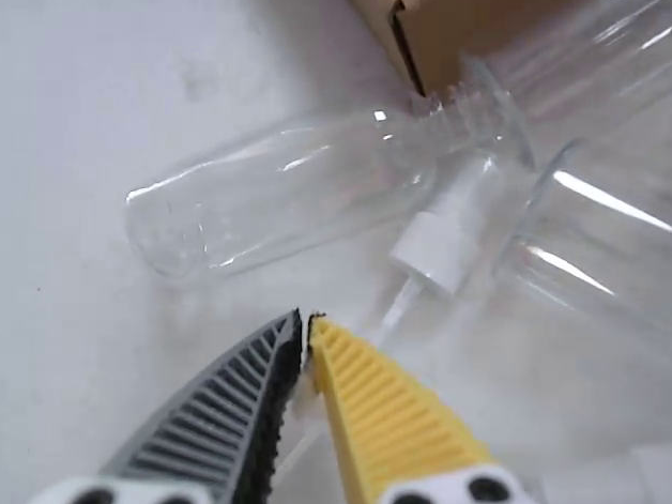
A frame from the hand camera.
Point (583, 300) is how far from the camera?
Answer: roughly 12.8 cm
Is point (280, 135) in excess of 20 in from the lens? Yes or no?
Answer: no
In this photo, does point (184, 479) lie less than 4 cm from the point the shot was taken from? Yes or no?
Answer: no
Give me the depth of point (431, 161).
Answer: roughly 15.2 cm
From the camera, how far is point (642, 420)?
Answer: roughly 11.9 cm
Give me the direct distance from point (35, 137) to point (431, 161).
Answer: roughly 18.7 cm
